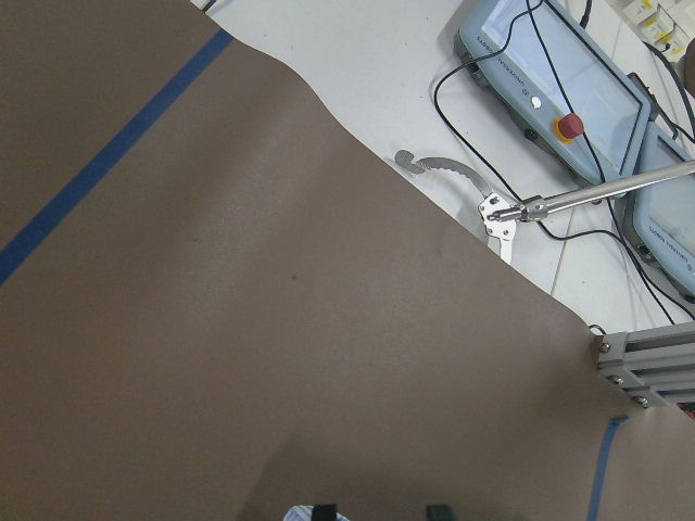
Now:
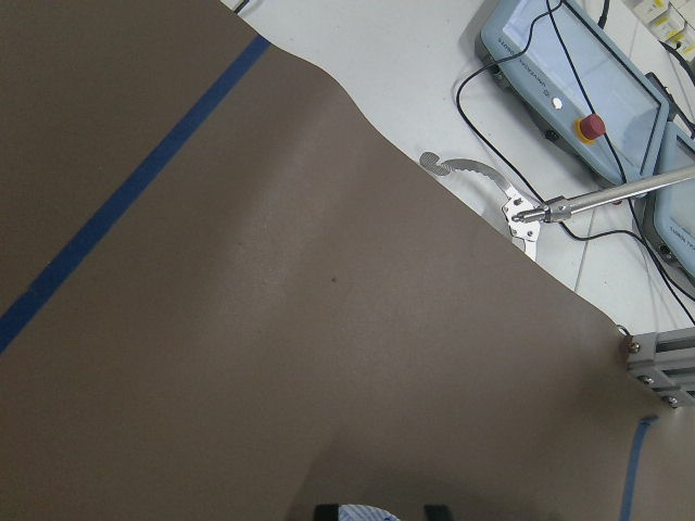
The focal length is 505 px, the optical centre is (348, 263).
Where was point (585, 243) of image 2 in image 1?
[563, 243]
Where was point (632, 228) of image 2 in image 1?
[611, 228]
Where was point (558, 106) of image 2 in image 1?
[537, 105]
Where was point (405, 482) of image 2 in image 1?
[364, 483]
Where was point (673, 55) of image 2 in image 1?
[657, 56]
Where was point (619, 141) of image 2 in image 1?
[598, 140]
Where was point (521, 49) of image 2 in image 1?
[500, 47]
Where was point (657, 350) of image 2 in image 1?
[626, 349]
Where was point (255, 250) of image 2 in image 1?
[212, 247]
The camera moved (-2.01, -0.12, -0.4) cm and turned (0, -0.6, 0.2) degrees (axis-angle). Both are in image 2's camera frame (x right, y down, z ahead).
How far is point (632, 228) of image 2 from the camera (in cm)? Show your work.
In image 1: (611, 228)
Lens distortion: small
Without the rotation = (611, 228) rotated by (0, 0.6, -0.2) degrees = (618, 227)
Parallax in x = 618 - 632 = -14 px
Pixels from centre = 618 - 348 = 270 px
Depth = (focal length * move right - pixels from centre * move ahead) / parallax = (505 * (-2.01) - 270 * (-0.4)) / (-14) = (-1015.05 - (-108)) / (-14) = -907.05 / (-14) = 64.8 cm
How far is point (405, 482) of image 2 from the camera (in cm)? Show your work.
In image 1: (364, 483)
Lens distortion: small
Without the rotation = (364, 483) rotated by (0, 0.6, -0.2) degrees = (370, 483)
Parallax in x = 370 - 405 = -35 px
Pixels from centre = 370 - 348 = 22 px
Depth = (focal length * move right - pixels from centre * move ahead) / parallax = (505 * (-2.01) - 22 * (-0.4)) / (-35) = (-1015.05 - (-8.8)) / (-35) = -1006.25 / (-35) = 28.8 cm
